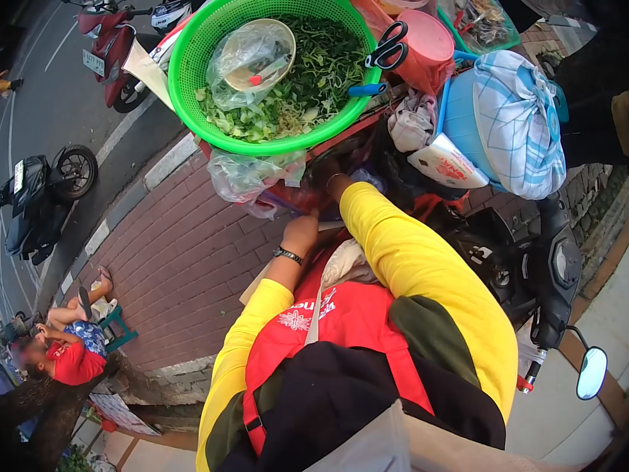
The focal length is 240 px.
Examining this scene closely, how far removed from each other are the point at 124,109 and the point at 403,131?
1795 millimetres

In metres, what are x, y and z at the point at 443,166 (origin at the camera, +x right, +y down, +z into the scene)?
(0.238, -0.127, 0.385)

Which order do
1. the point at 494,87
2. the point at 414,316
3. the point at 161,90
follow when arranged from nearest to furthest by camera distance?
the point at 414,316 → the point at 494,87 → the point at 161,90

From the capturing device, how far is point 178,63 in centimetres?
29.8

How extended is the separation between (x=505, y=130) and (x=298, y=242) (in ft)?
1.46

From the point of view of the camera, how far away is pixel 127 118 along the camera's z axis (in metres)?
1.29

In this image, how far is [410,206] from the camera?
31.83 inches

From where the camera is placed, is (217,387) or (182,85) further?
(182,85)

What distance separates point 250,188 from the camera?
0.41 meters

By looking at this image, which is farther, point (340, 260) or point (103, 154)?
point (103, 154)

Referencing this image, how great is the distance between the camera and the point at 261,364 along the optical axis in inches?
9.80

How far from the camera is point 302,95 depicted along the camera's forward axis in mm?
417

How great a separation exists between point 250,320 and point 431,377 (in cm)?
33.1

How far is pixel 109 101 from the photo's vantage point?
87.0 centimetres

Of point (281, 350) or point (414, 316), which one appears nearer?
point (414, 316)

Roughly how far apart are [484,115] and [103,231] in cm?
235.4

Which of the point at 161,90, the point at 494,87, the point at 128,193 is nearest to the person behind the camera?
the point at 494,87

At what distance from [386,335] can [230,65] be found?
1.517ft

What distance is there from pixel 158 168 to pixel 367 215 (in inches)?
58.78

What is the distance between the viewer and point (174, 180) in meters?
1.33

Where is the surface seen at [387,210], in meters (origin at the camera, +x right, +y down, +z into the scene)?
(0.121, -0.042, 0.388)

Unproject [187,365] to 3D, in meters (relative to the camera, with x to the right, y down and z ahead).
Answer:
(-1.165, 1.202, 1.765)

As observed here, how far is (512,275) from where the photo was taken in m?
0.52
